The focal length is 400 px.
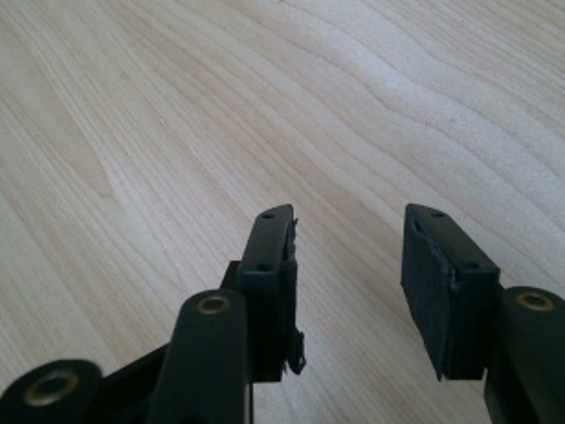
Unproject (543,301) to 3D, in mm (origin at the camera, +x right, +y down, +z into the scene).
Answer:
(45, 15, 65)

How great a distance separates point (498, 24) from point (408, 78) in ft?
0.131

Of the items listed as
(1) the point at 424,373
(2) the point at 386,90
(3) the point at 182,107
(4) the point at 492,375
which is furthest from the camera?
(3) the point at 182,107

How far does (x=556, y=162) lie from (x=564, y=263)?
0.035m

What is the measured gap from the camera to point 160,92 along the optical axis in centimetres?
18.0

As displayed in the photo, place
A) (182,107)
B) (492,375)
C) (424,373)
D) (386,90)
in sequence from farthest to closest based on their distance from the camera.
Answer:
(182,107)
(386,90)
(424,373)
(492,375)

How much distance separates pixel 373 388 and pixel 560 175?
99 millimetres

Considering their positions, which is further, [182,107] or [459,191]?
[182,107]

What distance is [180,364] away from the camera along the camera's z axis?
0.058 m

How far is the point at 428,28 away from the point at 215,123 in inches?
3.73

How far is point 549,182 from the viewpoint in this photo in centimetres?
13.2

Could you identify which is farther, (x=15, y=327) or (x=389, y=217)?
(x=15, y=327)

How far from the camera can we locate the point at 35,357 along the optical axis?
171mm

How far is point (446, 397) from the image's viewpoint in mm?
129

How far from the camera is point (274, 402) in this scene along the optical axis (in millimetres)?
143

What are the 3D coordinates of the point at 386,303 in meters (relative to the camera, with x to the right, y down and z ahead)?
(0.037, 0.033, 0.139)

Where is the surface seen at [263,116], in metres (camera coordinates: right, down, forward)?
(-0.007, -0.039, 0.165)

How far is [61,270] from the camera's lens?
0.176 metres

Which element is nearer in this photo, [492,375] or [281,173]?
[492,375]

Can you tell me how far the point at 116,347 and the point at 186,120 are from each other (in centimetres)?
9.7

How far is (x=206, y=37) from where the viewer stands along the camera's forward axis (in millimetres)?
180

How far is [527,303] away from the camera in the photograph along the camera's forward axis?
0.214ft

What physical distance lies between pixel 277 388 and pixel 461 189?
9.7 cm
